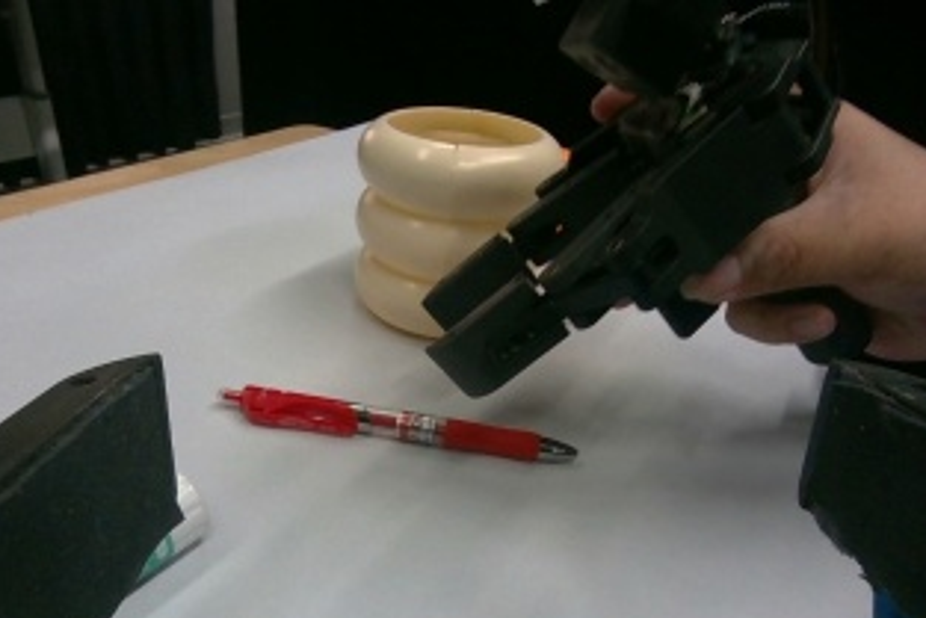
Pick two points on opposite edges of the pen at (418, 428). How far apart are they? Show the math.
True span ≈ 14.8 cm
Opposite edges: (225, 400), (576, 452)
Span in the image = √((576 - 225)² + (452 - 400)²) = 355 px
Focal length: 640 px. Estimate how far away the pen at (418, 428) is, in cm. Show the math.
Depth = focal length × true span / span in the image = 640 × 14.8 / 355 = 26.7 cm
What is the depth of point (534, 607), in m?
0.203
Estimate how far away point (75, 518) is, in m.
0.068
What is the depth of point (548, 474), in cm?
25.7
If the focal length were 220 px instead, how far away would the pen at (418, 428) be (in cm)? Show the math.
Depth = focal length × true span / span in the image = 220 × 14.8 / 355 = 9.2 cm
